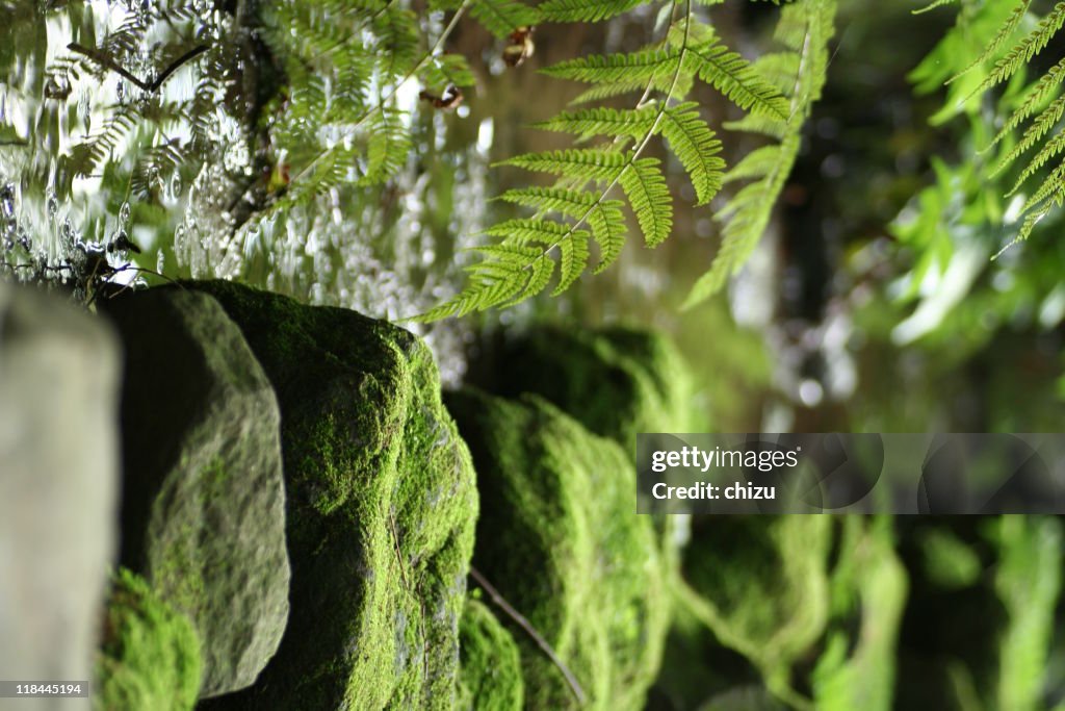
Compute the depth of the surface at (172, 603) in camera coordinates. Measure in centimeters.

Around 100.4 cm.

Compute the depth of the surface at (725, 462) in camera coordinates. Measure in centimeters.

Around 154.8 cm.

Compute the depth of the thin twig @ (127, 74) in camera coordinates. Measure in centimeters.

Around 120.0 cm.

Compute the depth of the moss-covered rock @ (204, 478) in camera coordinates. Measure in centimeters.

Around 101.5 cm.

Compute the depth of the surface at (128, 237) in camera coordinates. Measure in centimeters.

Around 119.9 cm.

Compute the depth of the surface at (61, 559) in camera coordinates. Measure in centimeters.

Around 83.8 cm.

